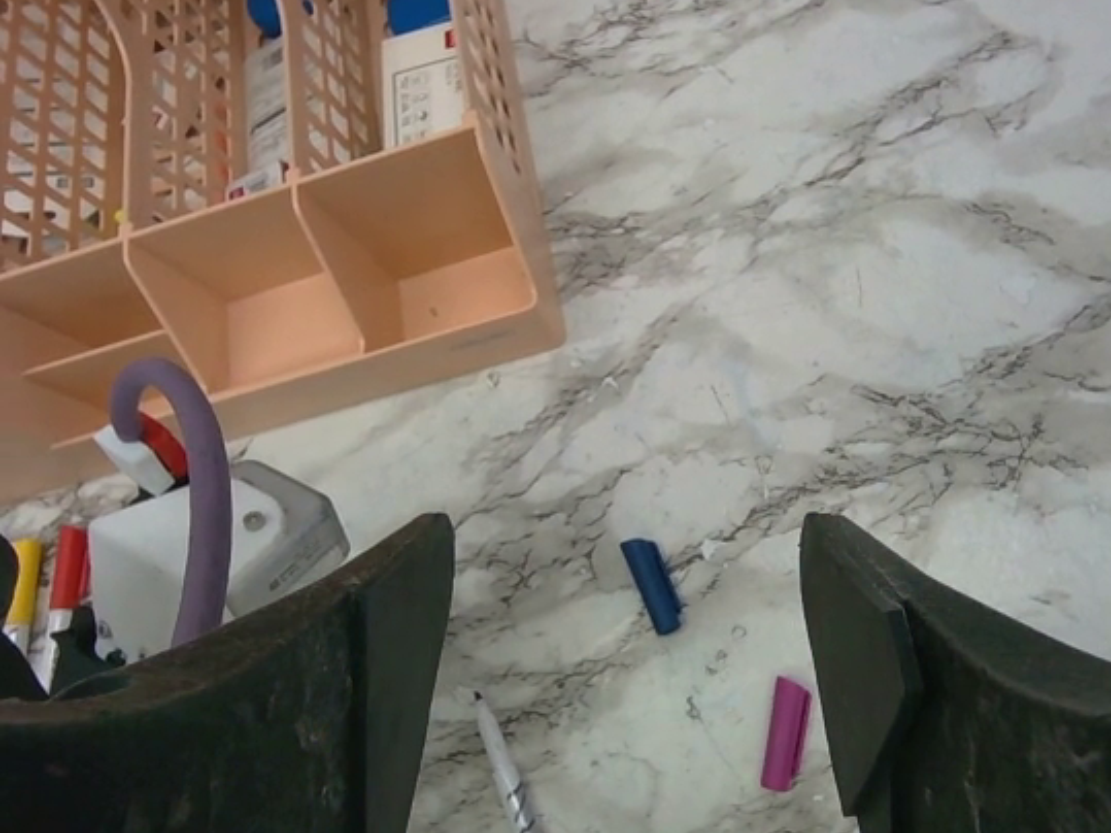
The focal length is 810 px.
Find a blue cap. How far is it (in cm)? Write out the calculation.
Location: (644, 555)
Opposite edges: (636, 539), (673, 630)
Size in pixels = sqrt((673 - 636)^2 + (630 - 539)^2) = 98 px
Real size: about 4.1 cm
Distance from the camera = focal length * real size / size in pixels = 810 * 4.1 / 98 = 33.9 cm
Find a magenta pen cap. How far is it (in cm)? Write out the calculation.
Location: (790, 714)
Opposite edges: (778, 791), (794, 683)
Size in pixels = sqrt((794 - 778)^2 + (791 - 683)^2) = 109 px
Real size: about 4.1 cm
Distance from the camera = focal length * real size / size in pixels = 810 * 4.1 / 109 = 30.5 cm
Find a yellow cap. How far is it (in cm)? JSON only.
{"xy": [34, 580], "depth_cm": 40.1}
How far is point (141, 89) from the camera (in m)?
0.377
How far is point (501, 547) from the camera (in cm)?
36.5
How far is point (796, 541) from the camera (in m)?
0.341
